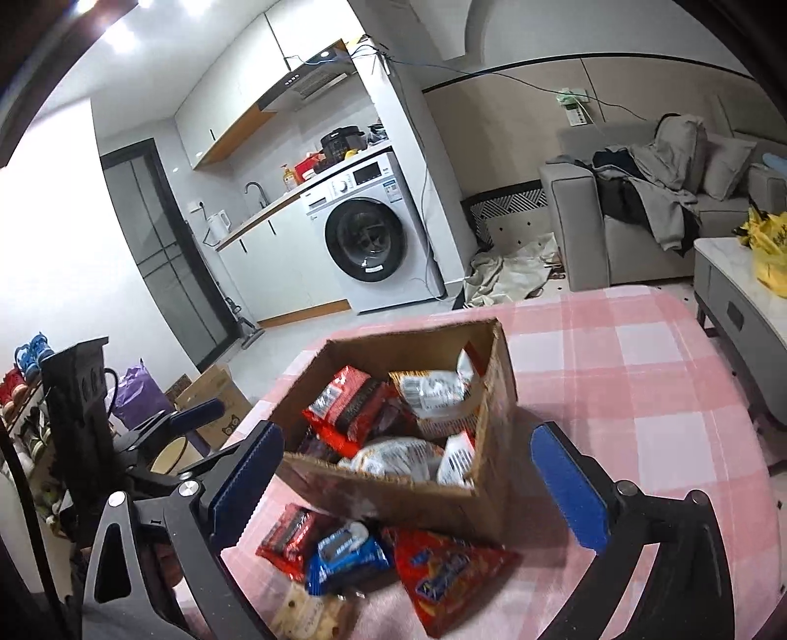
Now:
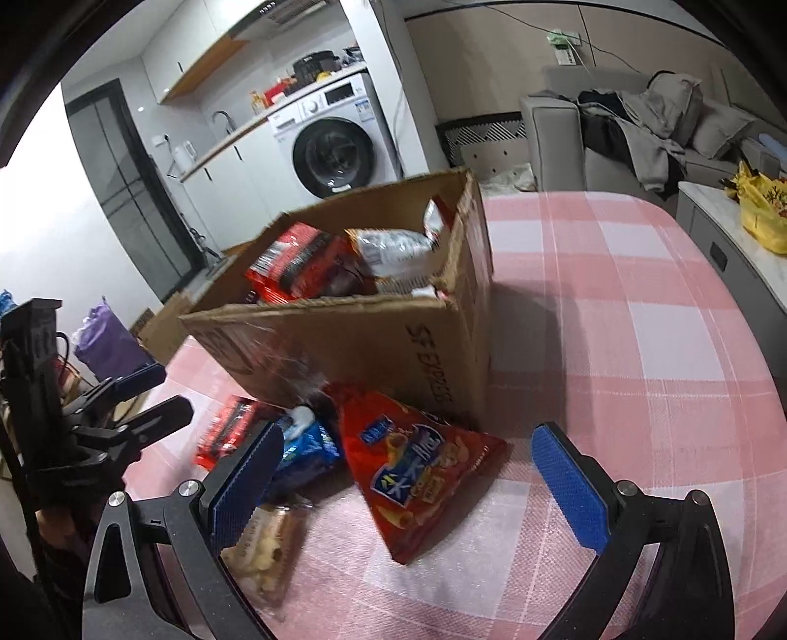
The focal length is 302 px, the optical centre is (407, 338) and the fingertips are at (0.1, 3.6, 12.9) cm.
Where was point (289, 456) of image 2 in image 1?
[350, 563]
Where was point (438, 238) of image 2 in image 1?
[470, 387]
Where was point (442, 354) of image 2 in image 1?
[468, 514]
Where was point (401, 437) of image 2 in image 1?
[438, 561]
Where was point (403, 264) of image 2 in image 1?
[440, 410]
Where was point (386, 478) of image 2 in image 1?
[427, 585]
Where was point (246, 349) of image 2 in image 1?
[308, 479]
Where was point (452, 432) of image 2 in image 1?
[476, 552]
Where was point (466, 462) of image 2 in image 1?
[485, 571]
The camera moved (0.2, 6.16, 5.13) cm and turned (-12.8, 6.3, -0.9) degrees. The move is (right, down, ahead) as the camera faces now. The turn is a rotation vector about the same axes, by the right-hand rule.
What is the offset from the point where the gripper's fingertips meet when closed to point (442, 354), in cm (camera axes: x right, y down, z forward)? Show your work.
Same point in image 1: (468, 514)
Lens distortion: too large to triangulate
Depth by eye ≈ 13.3 cm
Right of the camera = (x − centre x) × depth ÷ focal length = (442 − 407) × 13.3 ÷ 302 = 1.5 cm
Down from the camera = (y − centre y) × depth ÷ focal length = (354 − 338) × 13.3 ÷ 302 = 0.7 cm
Offset = (right, down, depth) − fingertips = (1.5, 0.7, 13.3) − (0.1, 3.6, 12.9) = (1.4, -2.9, 0.4) cm
Would closing now pinch that exact spot? no
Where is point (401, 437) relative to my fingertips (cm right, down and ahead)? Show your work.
Same point in image 1: (438, 561)
Lens distortion: too large to triangulate
Depth by eye ≈ 14.1 cm
Right of the camera ≈ -0.3 cm
Down from the camera ≈ 4.8 cm
Offset = (right, down, depth) − fingertips = (-0.3, 4.8, 14.1) − (0.1, 3.6, 12.9) = (-0.4, 1.2, 1.2) cm
Would closing now pinch that exact spot? maybe
